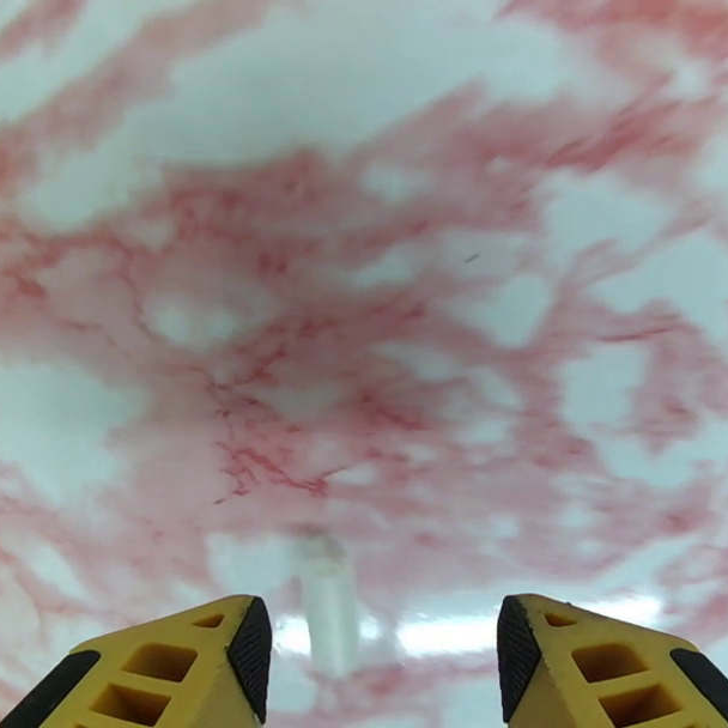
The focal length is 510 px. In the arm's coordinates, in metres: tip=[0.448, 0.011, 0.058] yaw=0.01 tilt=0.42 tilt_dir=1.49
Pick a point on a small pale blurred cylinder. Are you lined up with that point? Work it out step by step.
Small pale blurred cylinder: at (327, 598)
Going straight down, the gripper lands at: (384, 532)
Gap right in the image ≈ -0.016 m
Gap up in the image ≈ -0.022 m
Image right, in the arm's axes = (cos(yaw), sin(yaw)) = (cos(0.01), sin(0.01)) = (1.000, 0.010)
Image up, in the arm's axes = (-sin(yaw), cos(yaw)) = (-0.010, 1.000)
Move = gap right × image right + gap up × image up = -0.016 × (1.000, 0.010) + (-0.022) × (-0.010, 1.000) = (-0.016, -0.022) m
Goal = tip + move = (0.448, 0.011) + (-0.016, -0.022) = (0.432, -0.011) m
Distance to move = √((-0.016)² + (-0.022)²) = 0.027 m
Lined up (within 0.02 m)? 0.027 ≥ 0.02, so no
